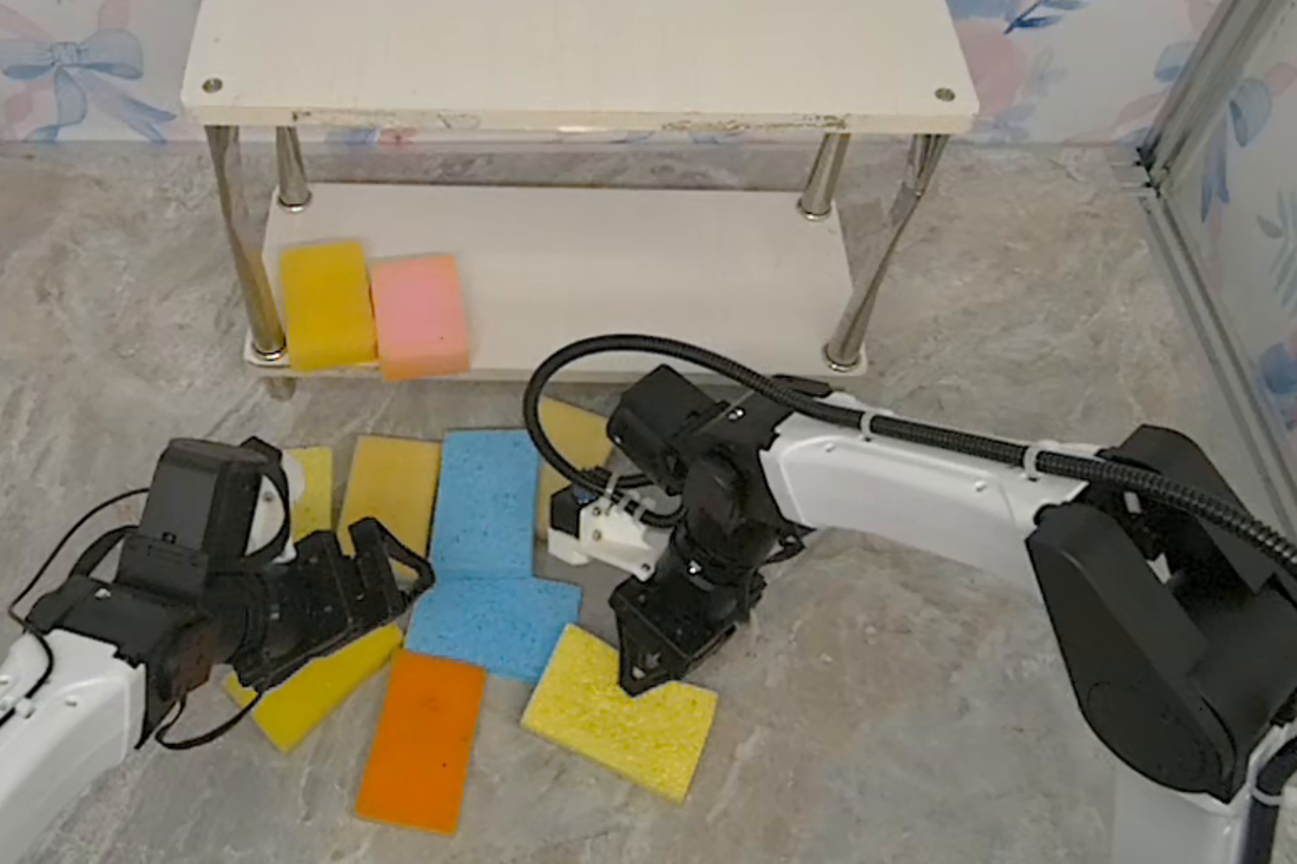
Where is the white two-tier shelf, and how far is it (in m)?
(702, 114), 0.774 m
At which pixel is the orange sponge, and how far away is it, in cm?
(418, 759), 85.6 cm
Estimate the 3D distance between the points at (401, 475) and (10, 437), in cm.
32.9
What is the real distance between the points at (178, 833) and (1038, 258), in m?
0.87
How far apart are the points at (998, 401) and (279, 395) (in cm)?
60.8
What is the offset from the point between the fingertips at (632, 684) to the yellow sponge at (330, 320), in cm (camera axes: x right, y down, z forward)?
-22.8, -25.4, 10.7
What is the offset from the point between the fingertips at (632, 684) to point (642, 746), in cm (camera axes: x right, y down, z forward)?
0.4, 3.3, -2.8
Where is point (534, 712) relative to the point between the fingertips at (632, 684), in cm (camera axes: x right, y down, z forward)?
-7.0, 1.4, -1.8
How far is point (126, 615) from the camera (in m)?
0.62
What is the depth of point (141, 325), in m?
1.10
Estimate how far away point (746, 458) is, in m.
0.69
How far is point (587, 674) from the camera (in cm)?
87.4
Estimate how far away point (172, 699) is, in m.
0.63
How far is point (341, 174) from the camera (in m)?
1.22
